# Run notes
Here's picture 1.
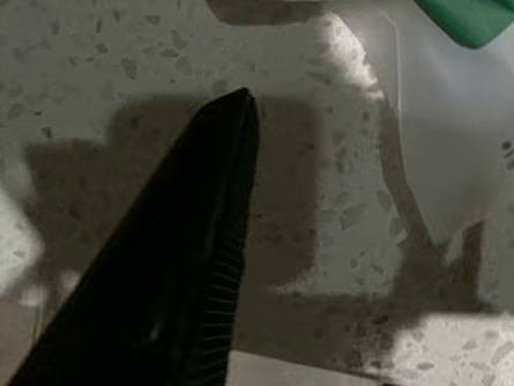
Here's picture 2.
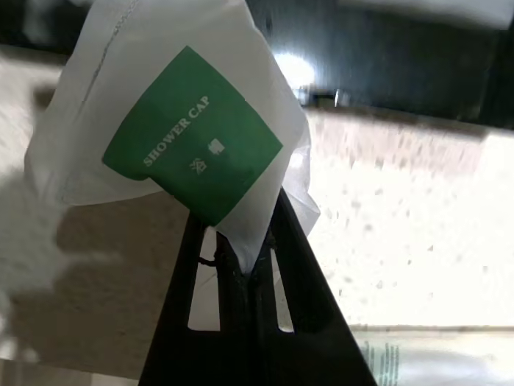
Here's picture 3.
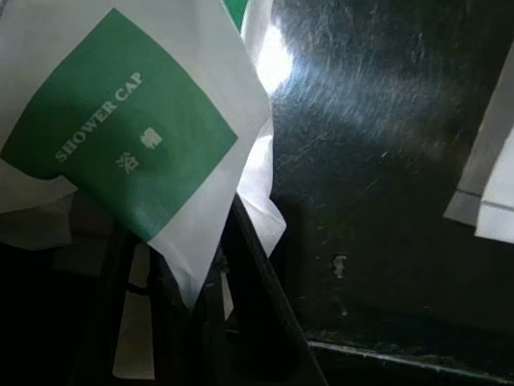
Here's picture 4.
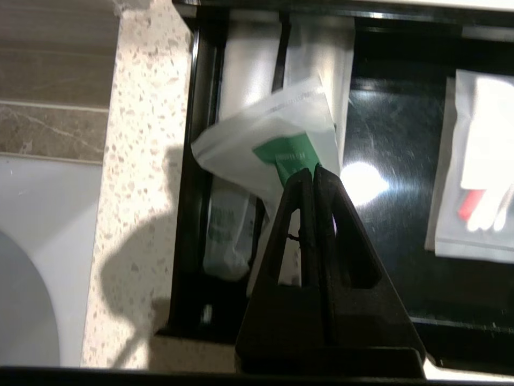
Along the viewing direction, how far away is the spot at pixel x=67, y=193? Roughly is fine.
about 48cm

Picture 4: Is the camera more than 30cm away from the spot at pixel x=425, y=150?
no

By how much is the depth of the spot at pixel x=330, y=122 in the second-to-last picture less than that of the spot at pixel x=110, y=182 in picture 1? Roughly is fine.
3cm

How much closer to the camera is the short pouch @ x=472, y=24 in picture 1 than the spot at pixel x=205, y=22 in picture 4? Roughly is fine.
3cm

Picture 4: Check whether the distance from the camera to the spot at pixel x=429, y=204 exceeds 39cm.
no

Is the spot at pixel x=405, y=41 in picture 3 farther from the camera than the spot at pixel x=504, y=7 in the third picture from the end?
no

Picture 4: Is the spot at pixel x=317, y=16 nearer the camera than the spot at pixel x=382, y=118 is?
yes

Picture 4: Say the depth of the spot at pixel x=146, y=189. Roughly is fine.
about 21cm

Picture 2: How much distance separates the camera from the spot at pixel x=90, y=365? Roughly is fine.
about 21cm

